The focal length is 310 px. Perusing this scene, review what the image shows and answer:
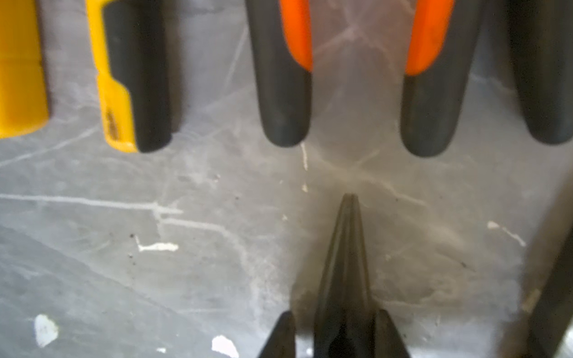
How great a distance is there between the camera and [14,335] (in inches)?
5.11

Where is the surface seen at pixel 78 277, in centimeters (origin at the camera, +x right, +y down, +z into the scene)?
(-6.8, 3.0, 11.6)

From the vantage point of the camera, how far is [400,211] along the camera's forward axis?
0.086 m

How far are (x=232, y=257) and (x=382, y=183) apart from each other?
5.2 centimetres

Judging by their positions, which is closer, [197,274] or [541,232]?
[541,232]

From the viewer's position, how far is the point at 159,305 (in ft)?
0.370

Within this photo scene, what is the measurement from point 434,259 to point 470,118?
40mm

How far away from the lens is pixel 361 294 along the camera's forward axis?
0.273 feet

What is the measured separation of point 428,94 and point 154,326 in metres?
0.112

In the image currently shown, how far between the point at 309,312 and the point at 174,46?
84 mm

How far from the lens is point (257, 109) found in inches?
3.40

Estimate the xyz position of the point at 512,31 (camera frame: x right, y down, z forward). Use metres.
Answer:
(0.051, -0.031, 0.060)

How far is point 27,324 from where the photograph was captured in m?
0.127

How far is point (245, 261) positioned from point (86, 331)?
0.066 m

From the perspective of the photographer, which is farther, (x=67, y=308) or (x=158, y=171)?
(x=67, y=308)

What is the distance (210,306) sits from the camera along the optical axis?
109 millimetres

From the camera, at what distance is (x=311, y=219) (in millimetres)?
92

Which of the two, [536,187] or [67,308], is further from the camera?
[67,308]

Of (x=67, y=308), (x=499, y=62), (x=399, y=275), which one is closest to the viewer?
(x=499, y=62)

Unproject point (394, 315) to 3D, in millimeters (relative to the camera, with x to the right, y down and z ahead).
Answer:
(34, 40, 95)

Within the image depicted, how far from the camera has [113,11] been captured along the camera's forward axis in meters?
0.071

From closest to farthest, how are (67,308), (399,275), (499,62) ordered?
(499,62) < (399,275) < (67,308)

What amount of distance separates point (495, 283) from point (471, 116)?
1.87 inches
